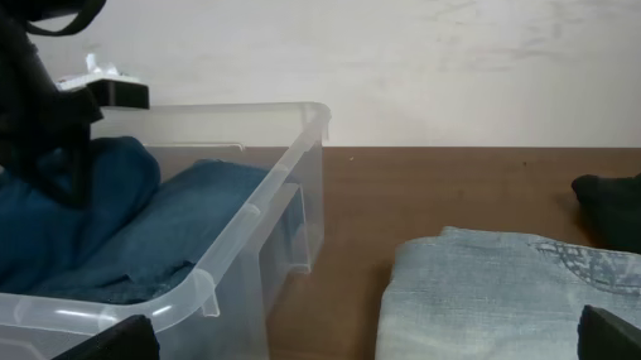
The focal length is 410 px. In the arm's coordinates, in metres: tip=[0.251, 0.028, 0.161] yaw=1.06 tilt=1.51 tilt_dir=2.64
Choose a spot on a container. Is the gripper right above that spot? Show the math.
Container: pixel (14, 331)
Going straight down, the gripper lands: below the image
Error right in the image ≈ -0.168 m
Error up in the image ≈ 0.071 m
Image right, in the arm's axes = (cos(yaw), sin(yaw)) = (cos(1.06), sin(1.06)) = (0.489, 0.872)
Image up, in the arm's axes = (-sin(yaw), cos(yaw)) = (-0.872, 0.489)
Move = error right × image right + error up × image up = -0.168 × (0.489, 0.872) + 0.071 × (-0.872, 0.489) = (-0.144, -0.112) m
New position = tip + move = (0.251, 0.028) + (-0.144, -0.112) = (0.107, -0.084) m
Length of the move = √((-0.144)² + (-0.112)²) = 0.182 m
Lined up (within 0.02 m)? 0.182 ≥ 0.02, so no
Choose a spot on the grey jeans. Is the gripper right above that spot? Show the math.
Grey jeans: pixel (490, 291)
Going straight down, the gripper lands: below the image
Error right in the image ≈ 0.084 m
Error up in the image ≈ 0.142 m
Image right, in the arm's axes = (cos(yaw), sin(yaw)) = (cos(1.06), sin(1.06)) = (0.489, 0.872)
Image up, in the arm's axes = (-sin(yaw), cos(yaw)) = (-0.872, 0.489)
Move = error right × image right + error up × image up = 0.084 × (0.489, 0.872) + 0.142 × (-0.872, 0.489) = (-0.083, 0.143) m
New position = tip + move = (0.251, 0.028) + (-0.083, 0.143) = (0.168, 0.171) m
Length of the move = √((-0.083)² + 0.143²) = 0.165 m
Lined up (within 0.02 m)? 0.165 ≥ 0.02, so no
